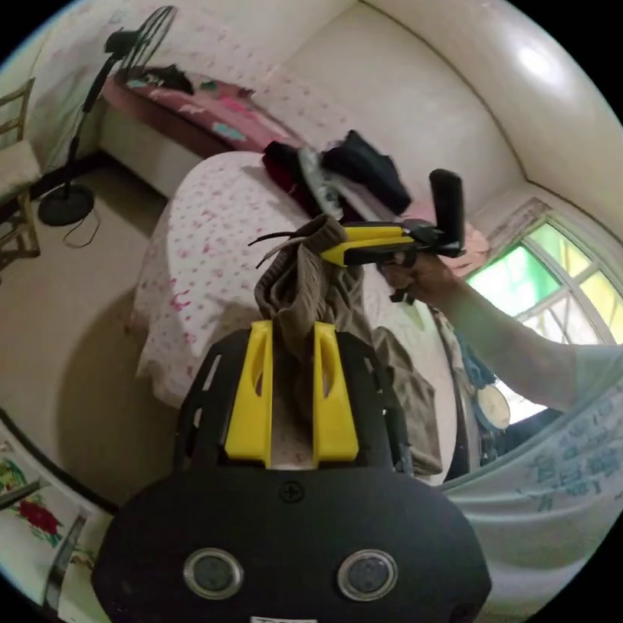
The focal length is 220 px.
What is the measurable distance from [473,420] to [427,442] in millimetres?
799

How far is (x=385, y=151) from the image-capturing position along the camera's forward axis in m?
1.932

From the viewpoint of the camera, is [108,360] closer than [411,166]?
Yes

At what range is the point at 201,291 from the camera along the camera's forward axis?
24.2 centimetres

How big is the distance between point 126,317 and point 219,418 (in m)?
0.974

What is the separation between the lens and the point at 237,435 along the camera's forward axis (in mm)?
61

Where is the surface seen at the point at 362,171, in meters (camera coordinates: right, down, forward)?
(0.138, -0.369, 0.497)

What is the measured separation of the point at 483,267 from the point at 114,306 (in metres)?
2.626

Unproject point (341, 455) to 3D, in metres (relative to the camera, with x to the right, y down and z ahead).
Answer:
(0.010, 0.045, 0.059)

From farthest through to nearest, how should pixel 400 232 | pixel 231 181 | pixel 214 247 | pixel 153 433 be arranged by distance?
pixel 153 433 → pixel 231 181 → pixel 214 247 → pixel 400 232

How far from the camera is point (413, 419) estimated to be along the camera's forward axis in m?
0.414

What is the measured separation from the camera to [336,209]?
59.8 cm

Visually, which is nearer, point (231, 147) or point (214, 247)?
point (214, 247)

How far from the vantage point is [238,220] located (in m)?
0.354

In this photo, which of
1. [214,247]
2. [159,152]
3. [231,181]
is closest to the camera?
[214,247]

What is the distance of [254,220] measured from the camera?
0.387 m

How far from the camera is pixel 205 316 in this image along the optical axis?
0.756 ft

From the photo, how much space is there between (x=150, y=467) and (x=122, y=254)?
37.79 inches

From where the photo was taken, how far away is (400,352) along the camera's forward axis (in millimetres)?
510

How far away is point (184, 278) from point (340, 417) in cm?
24.5

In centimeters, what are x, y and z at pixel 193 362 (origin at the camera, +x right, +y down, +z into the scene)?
(-13.0, 5.5, 21.0)

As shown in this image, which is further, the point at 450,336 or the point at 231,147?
the point at 450,336

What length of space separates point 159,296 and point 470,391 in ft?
4.725
